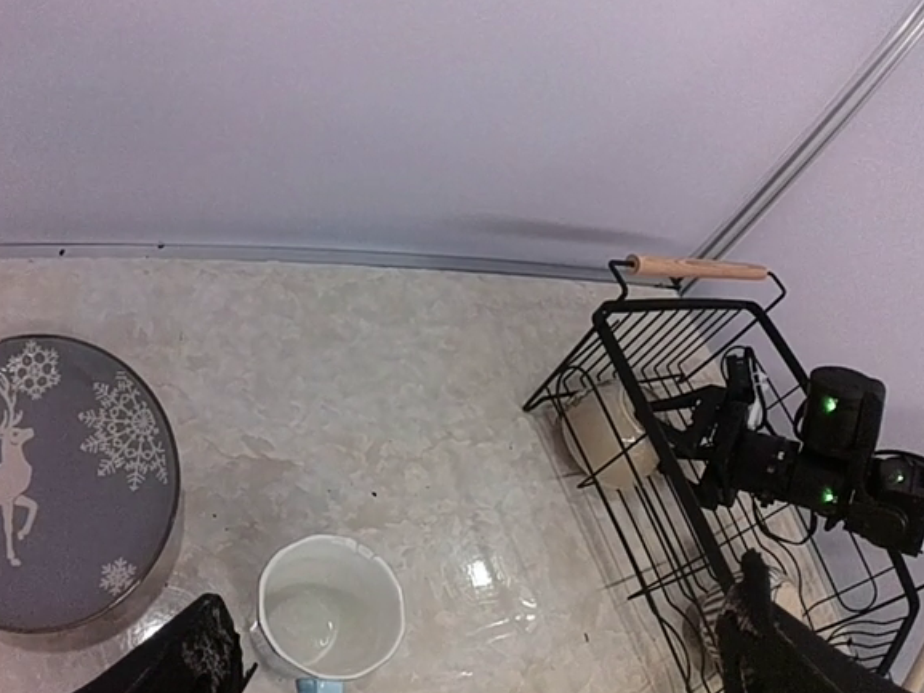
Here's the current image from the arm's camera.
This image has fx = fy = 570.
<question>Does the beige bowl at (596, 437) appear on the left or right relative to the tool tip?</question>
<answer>right</answer>
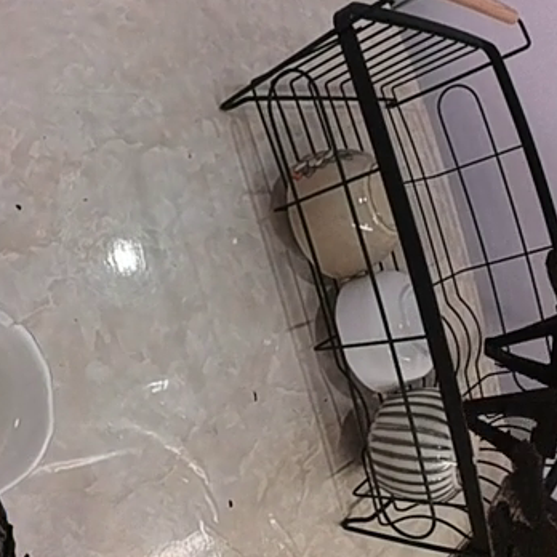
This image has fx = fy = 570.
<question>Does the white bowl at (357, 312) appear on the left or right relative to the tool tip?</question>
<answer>right</answer>
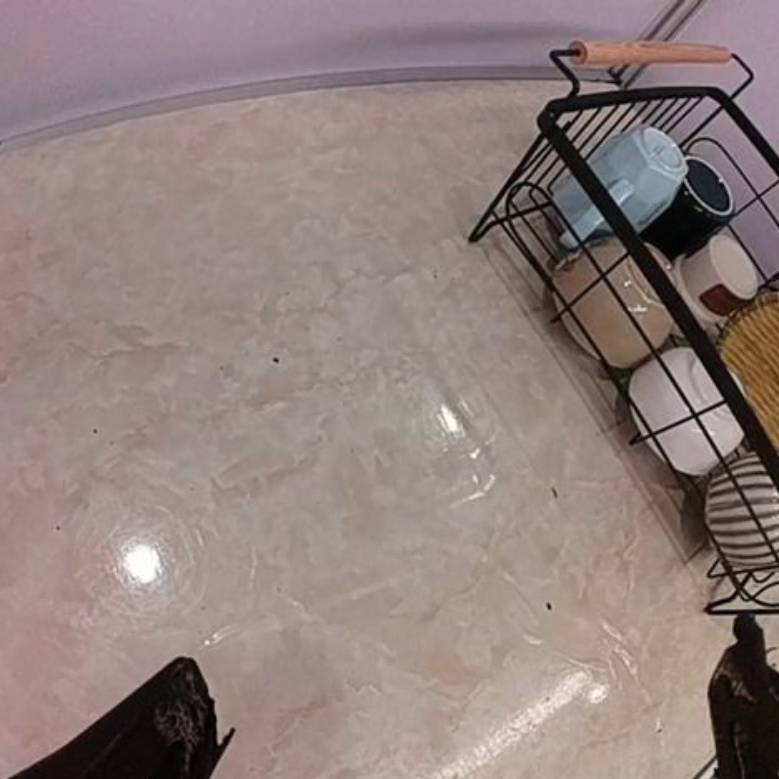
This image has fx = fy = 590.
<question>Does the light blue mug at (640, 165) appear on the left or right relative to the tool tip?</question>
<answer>right</answer>
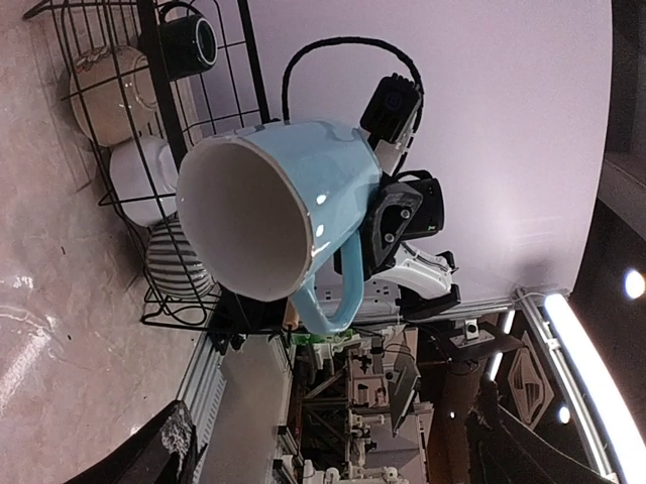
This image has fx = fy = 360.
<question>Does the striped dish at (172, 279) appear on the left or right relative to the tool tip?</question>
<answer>left</answer>
